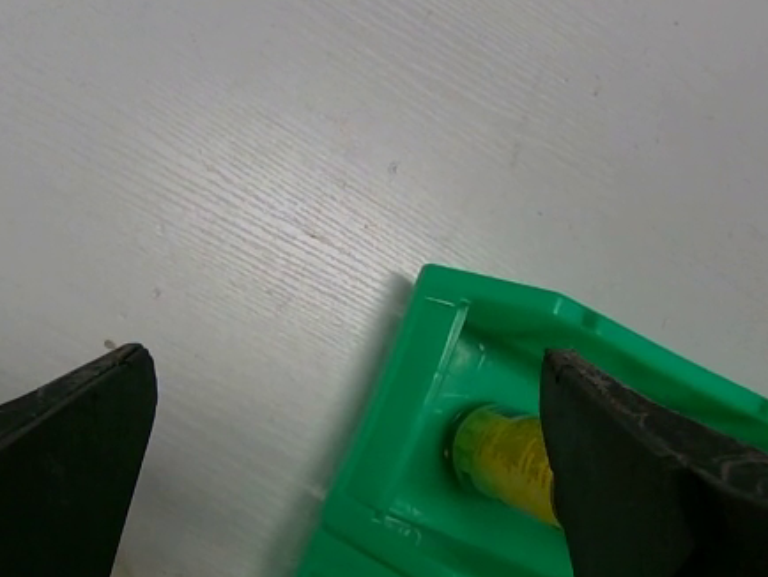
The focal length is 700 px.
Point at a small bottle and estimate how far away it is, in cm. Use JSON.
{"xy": [494, 450], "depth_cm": 28.1}
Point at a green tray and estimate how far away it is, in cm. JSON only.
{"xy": [420, 560], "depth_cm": 26.0}
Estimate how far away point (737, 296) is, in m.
0.377
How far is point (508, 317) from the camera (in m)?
0.297
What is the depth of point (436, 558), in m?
0.263
